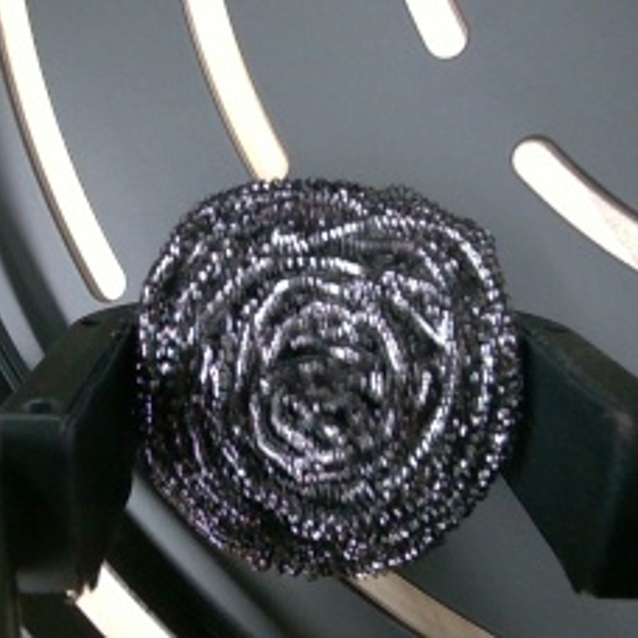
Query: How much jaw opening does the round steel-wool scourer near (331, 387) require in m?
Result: 0.044
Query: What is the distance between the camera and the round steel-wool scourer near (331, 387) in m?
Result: 0.067
